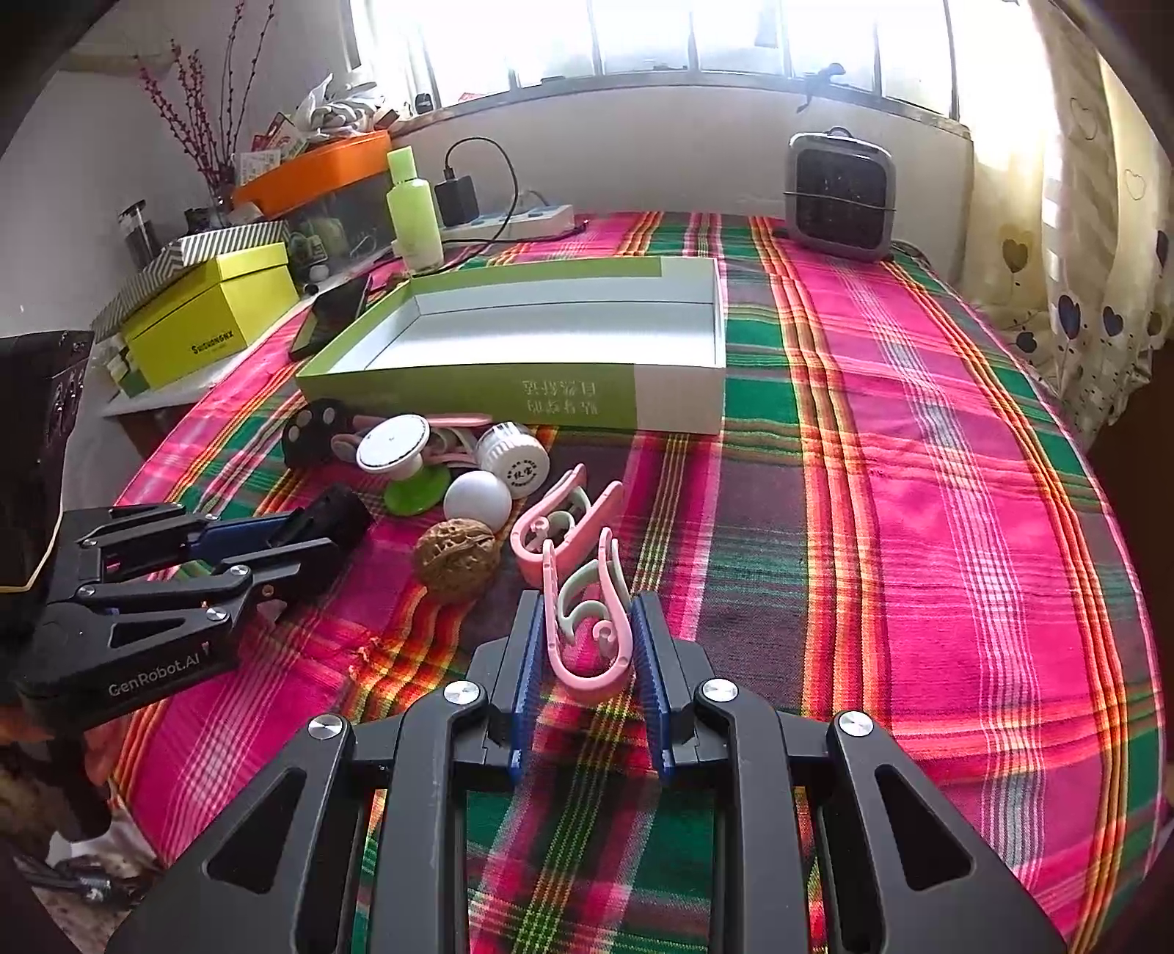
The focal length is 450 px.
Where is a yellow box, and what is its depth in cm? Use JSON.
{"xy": [226, 303], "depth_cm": 37.8}
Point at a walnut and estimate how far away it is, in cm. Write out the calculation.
Pixel: (454, 561)
Edges: (451, 519), (462, 600)
Size in the image = sqrt((462 - 451)^2 + (600 - 519)^2) = 82 px
Real size: about 2.7 cm
Distance from the camera = focal length * real size / size in the image = 450 * 2.7 / 82 = 14.8 cm
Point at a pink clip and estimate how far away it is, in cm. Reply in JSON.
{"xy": [552, 514], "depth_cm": 15.6}
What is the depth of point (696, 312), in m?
0.28
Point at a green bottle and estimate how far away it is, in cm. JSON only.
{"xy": [409, 200], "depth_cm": 38.9}
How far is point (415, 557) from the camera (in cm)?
14.6
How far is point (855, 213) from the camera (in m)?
0.32
